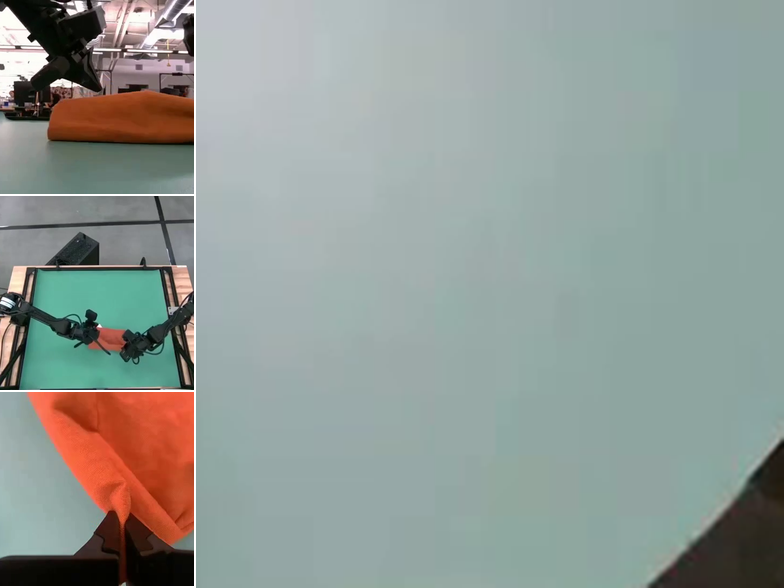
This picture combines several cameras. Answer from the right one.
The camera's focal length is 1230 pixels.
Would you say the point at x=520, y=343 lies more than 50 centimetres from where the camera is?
no
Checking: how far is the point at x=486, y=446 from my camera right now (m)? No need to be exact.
0.30 metres
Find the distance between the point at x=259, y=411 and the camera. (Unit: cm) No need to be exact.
41 centimetres
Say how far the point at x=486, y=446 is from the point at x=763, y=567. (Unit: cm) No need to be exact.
24 centimetres
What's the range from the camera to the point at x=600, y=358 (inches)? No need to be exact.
10 inches
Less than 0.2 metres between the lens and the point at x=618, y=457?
no
